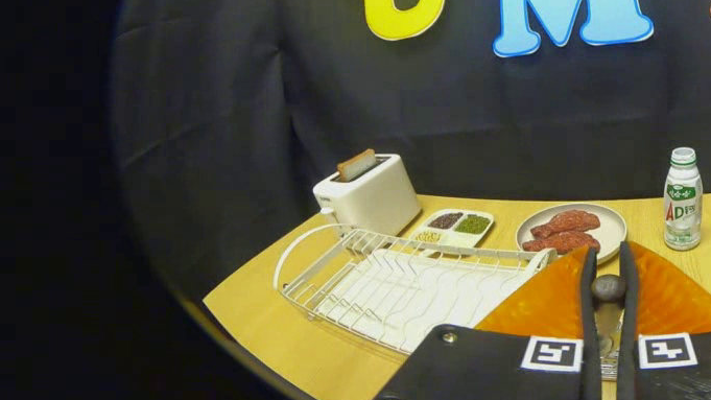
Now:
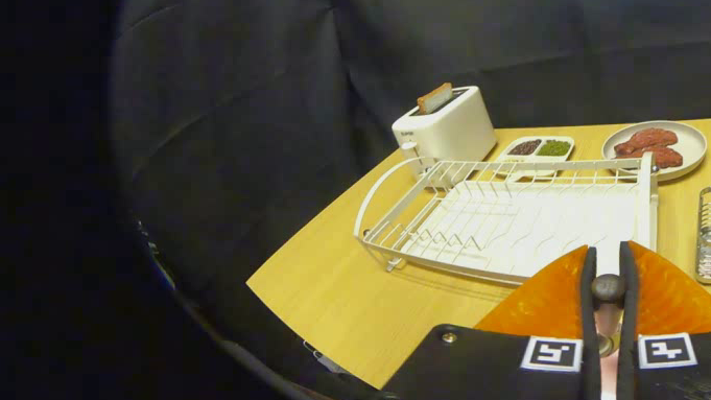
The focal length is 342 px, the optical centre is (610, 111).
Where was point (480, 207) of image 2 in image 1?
[390, 276]
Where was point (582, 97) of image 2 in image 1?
[506, 170]
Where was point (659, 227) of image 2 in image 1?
hidden
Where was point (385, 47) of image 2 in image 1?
[325, 99]
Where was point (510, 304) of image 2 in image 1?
on the gripper
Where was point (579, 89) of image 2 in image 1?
[504, 161]
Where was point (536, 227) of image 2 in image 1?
[437, 311]
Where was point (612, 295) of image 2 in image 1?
on the gripper
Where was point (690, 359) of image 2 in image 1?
on the gripper
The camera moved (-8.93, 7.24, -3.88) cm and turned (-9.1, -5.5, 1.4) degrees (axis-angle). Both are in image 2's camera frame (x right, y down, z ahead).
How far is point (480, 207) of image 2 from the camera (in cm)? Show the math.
In image 1: (390, 276)
Lens distortion: too large to triangulate
Estimated depth ≈ 51.1 cm
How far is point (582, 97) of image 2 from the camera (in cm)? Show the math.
In image 1: (506, 170)
Lens distortion: too large to triangulate
Estimated depth ≈ 79.8 cm
